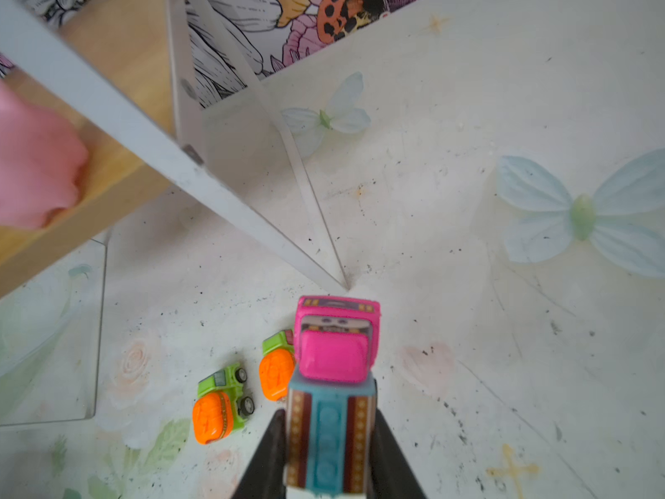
### In this picture, how far from the camera is the point at [422, 372] in cm? Round it. Write numbers in words.
Nineteen centimetres.

### The point at [413, 438] — depth in cm? Round it. Write numbers in words.
Seventeen centimetres.

### Compared with the point at [271, 440], is the point at [412, 52] farther from the camera? True or false?
True.

### What depth does the camera see the point at [174, 428] at in cm? Round it. Write numbers in words.
Twenty-three centimetres.

### For the point at [421, 343] and the point at [349, 355], how much farther from the camera is the first in cm? Round it. Write numbers in words.
Eleven centimetres.

### What's the as-the-crow-flies distance from the point at [174, 428] to the point at [271, 440] in cm? Round it. Write numbers in words.
Twenty-two centimetres.

### In three-dimensional space, how far apart are the point at [421, 343] and the point at [412, 52] in cm? Round it. Write numbers in words.
Twenty-eight centimetres.

